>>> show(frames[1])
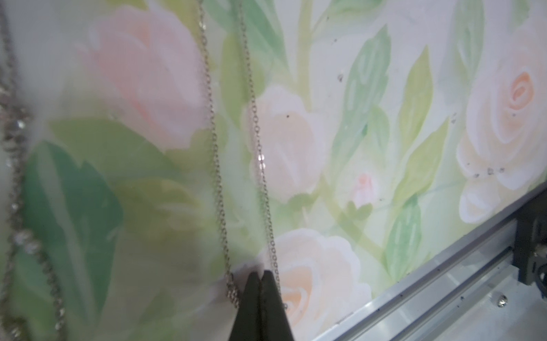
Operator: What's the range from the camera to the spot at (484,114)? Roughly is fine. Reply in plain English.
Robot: That's 15 centimetres.
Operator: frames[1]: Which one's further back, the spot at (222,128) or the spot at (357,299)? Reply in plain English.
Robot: Looks like the spot at (357,299).
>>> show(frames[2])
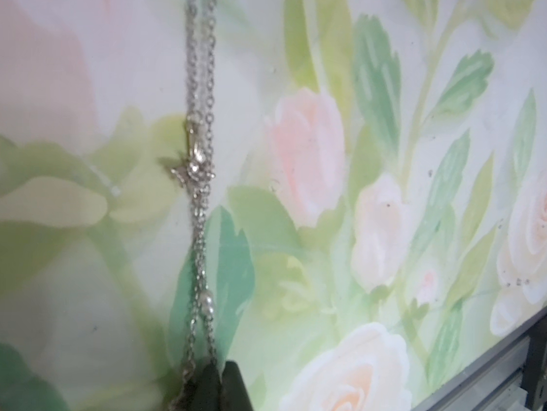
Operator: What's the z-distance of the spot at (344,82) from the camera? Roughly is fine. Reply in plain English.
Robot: About 11 centimetres from the camera.
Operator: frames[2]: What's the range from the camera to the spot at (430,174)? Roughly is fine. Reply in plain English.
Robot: I'd estimate 15 centimetres.
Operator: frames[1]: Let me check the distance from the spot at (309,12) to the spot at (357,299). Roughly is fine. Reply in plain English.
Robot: About 13 centimetres, straight-line.
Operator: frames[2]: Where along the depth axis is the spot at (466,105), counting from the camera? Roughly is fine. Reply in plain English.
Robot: 15 centimetres.
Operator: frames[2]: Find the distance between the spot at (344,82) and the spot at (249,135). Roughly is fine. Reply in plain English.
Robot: That's roughly 4 centimetres.
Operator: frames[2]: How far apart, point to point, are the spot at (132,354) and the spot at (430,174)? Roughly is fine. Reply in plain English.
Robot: 13 centimetres
